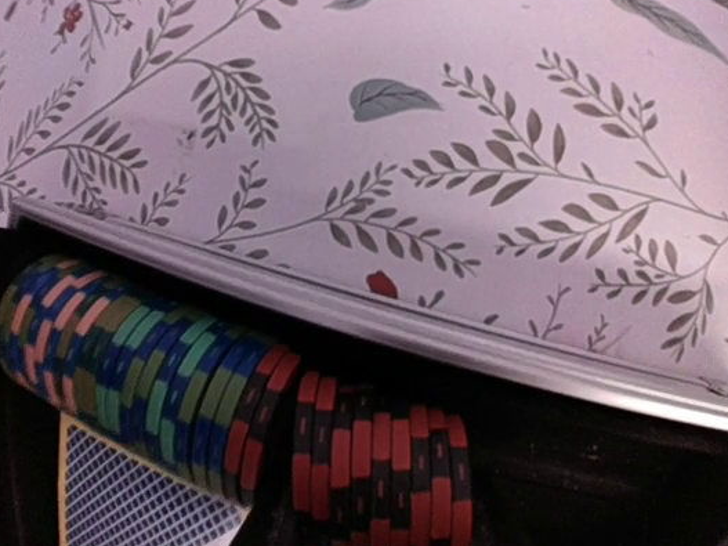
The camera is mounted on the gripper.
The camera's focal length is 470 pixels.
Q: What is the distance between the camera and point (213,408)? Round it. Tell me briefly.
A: The distance between the lens and point (213,408) is 8cm.
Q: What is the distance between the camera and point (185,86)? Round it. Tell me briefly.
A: The distance between the lens and point (185,86) is 13cm.
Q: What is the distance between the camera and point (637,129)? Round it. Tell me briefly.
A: The distance between the lens and point (637,129) is 10cm.
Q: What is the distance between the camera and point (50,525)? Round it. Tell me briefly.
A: The distance between the lens and point (50,525) is 12cm.
